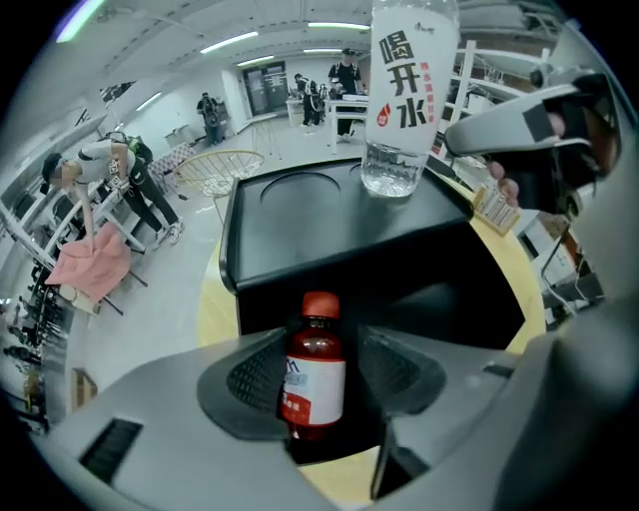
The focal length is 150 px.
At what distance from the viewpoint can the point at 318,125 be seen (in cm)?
344.0

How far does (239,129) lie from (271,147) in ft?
11.35

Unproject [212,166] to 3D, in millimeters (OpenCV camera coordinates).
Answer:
(-2214, -1756, 2366)

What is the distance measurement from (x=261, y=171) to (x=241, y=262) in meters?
2.33

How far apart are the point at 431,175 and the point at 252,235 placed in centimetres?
23.2

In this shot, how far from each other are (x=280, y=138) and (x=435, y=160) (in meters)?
3.20

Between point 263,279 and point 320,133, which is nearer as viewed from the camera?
point 263,279

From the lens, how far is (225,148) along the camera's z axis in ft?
9.91

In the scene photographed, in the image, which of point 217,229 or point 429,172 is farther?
point 217,229

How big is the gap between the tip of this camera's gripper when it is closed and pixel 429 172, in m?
0.23

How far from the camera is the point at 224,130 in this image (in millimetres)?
3626

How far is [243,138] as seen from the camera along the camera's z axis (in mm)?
3387

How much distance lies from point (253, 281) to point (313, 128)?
4.56 m

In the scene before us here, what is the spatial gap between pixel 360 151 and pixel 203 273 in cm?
272.9

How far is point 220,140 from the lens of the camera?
11.961 feet

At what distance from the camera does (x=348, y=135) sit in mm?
2486

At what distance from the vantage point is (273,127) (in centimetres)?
364.4

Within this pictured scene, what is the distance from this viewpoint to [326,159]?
2.03 meters

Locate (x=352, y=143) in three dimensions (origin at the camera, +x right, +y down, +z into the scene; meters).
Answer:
(0.560, -2.068, 2.421)

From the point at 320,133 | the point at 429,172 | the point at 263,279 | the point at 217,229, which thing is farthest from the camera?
the point at 320,133

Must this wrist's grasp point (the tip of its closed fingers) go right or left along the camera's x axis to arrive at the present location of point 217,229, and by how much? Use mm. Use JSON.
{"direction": "left", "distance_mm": 1060}

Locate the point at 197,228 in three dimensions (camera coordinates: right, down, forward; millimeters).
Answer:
(-1357, -278, 1343)

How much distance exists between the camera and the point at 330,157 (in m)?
2.07

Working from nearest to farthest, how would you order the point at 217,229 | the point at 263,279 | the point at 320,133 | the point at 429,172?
the point at 263,279 < the point at 429,172 < the point at 217,229 < the point at 320,133

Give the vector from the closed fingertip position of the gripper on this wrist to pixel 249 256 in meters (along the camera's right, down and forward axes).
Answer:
(-0.061, -0.051, -0.008)
